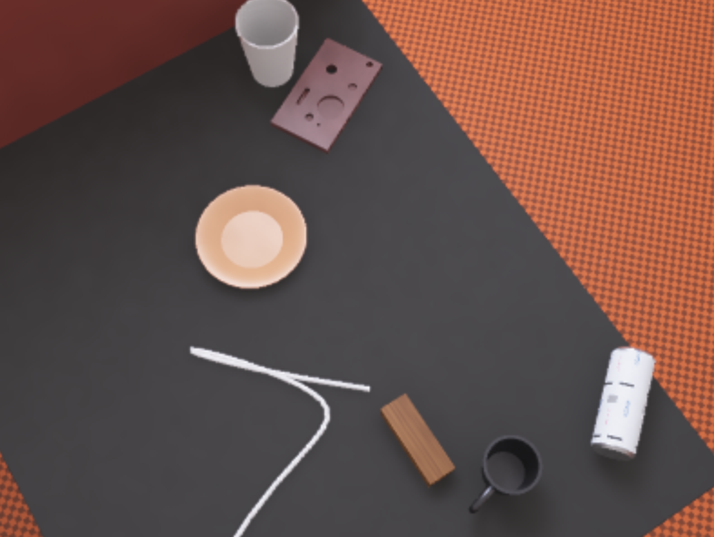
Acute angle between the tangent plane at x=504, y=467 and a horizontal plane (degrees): 0
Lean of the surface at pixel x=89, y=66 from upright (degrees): 0
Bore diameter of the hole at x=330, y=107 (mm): 39
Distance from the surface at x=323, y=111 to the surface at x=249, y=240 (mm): 225
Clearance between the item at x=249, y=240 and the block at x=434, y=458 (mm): 220
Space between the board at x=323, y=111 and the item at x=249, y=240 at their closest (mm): 91
